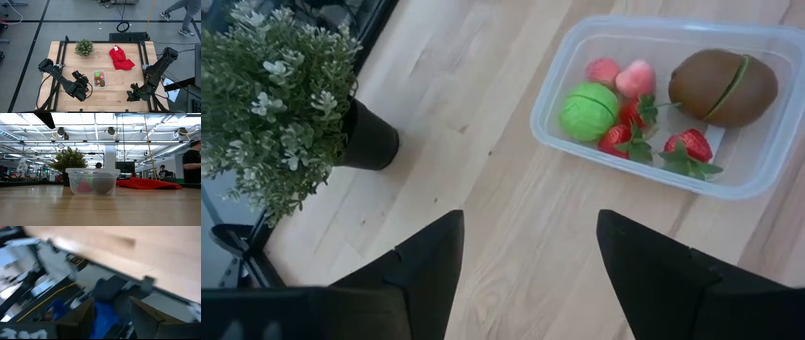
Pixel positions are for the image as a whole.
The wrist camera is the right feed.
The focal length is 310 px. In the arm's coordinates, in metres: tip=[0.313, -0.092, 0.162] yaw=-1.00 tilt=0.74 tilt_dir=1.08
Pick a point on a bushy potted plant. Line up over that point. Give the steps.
Bushy potted plant: pixel (271, 104)
Going straight down, the gripper lands at: (601, 246)
Offset right in the picture ≈ -0.222 m
Offset up in the picture ≈ 0.107 m
Picture right, in the arm's axes = (cos(yaw), sin(yaw)) = (cos(-1.00), sin(-1.00)) = (0.540, -0.841)
Picture up, in the arm's axes = (-sin(yaw), cos(yaw)) = (0.841, 0.540)
Move = offset right × picture right + offset up × picture up = -0.222 × (0.540, -0.841) + 0.107 × (0.841, 0.540) = (-0.030, 0.244) m
Goal = tip + move = (0.313, -0.092) + (-0.030, 0.244) = (0.283, 0.152) m
Distance to move = √((-0.030)² + 0.244²) = 0.246 m
Lined up before the move (within 0.02 m)? 0.246 ≥ 0.02, so no
